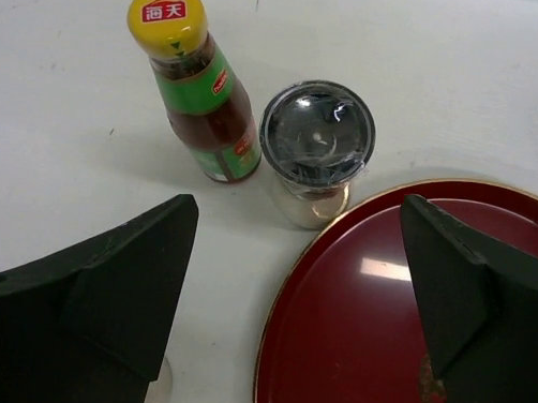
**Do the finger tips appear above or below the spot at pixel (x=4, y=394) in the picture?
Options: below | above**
above

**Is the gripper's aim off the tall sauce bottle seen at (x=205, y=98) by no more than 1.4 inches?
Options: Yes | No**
No

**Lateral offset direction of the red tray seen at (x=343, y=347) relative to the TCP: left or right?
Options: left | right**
right

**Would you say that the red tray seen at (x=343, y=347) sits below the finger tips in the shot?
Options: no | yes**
yes

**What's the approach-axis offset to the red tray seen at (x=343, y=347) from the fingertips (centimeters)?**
0.5 centimeters

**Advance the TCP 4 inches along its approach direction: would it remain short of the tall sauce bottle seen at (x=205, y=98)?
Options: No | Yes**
No

